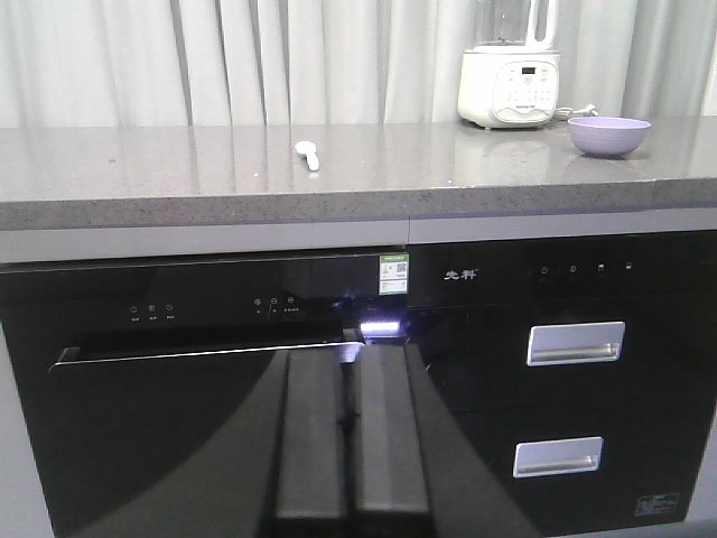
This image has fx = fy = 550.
the bowl @ (608, 136) to the spoon @ (308, 154) dist: 0.505 m
range delta the surface at (254, 77) minus the spoon @ (308, 154): 0.376 m
the surface at (168, 62) distance from the surface at (128, 353): 0.769 m
the bowl @ (608, 136) range from camera: 0.933 m
